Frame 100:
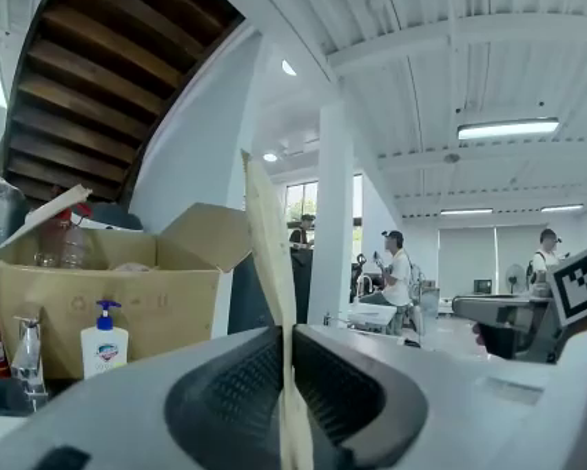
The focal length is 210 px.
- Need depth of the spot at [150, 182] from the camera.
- 158 centimeters
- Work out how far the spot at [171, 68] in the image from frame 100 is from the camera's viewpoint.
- 115 centimeters
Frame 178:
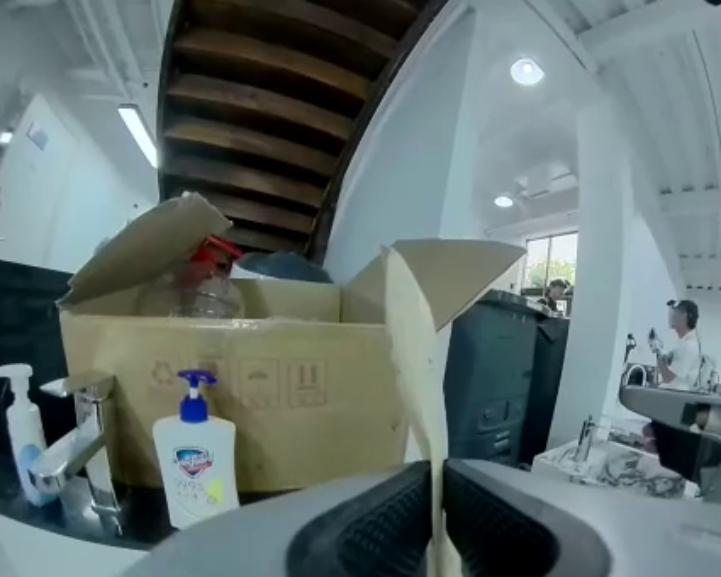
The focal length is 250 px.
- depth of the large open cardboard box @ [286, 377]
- 32 centimeters
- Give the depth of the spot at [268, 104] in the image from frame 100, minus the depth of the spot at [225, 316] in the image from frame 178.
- 401 centimeters
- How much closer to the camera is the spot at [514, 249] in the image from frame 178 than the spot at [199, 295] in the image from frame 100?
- 7 centimeters
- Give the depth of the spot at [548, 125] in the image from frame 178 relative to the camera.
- 346 centimeters
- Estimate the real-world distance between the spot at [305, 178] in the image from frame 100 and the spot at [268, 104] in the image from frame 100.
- 295 centimeters
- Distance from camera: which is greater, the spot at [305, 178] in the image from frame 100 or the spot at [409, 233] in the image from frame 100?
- the spot at [305, 178] in the image from frame 100
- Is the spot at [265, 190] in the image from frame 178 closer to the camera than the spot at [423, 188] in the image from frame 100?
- yes
